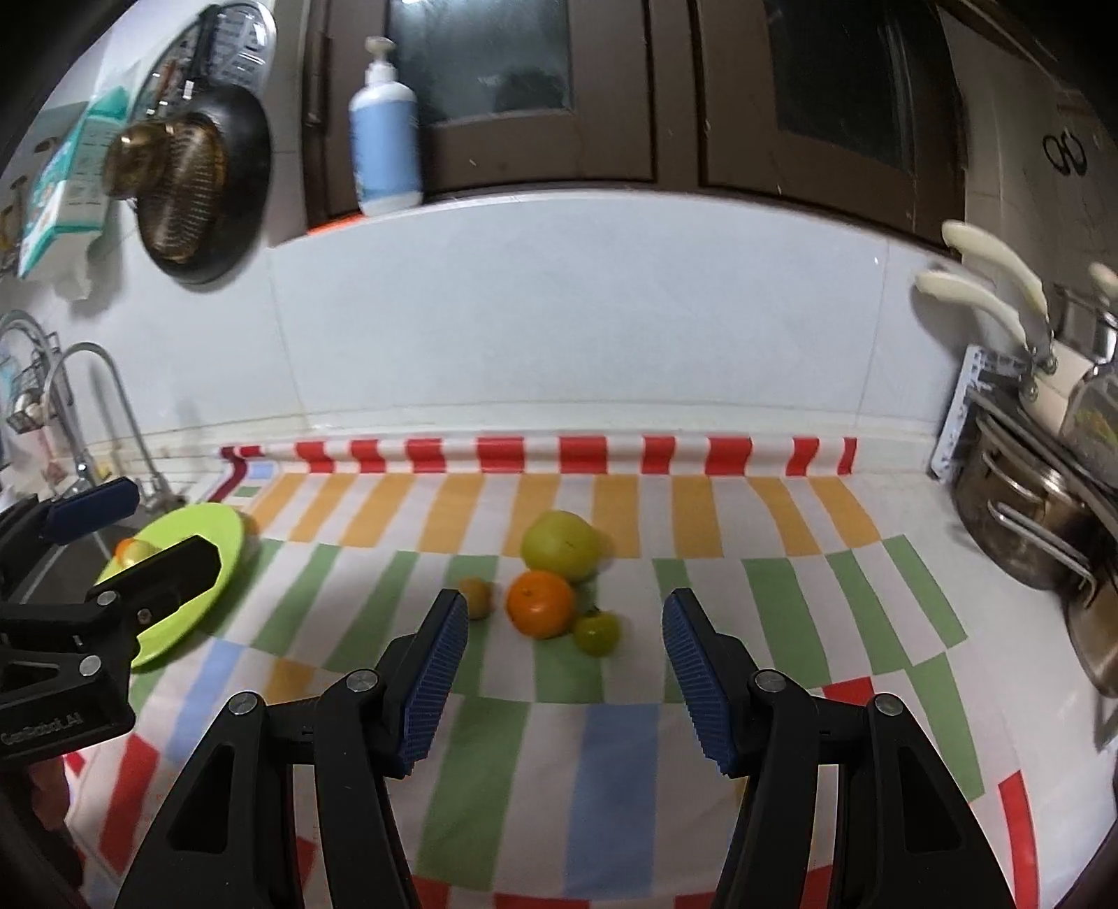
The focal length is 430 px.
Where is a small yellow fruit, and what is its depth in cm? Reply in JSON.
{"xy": [479, 591], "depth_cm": 25.8}
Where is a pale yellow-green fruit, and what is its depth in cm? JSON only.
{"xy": [560, 544], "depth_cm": 26.5}
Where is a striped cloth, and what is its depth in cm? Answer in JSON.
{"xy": [564, 784], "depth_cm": 17.3}
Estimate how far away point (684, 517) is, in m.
0.341
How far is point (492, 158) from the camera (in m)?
0.316
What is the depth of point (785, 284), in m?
0.307
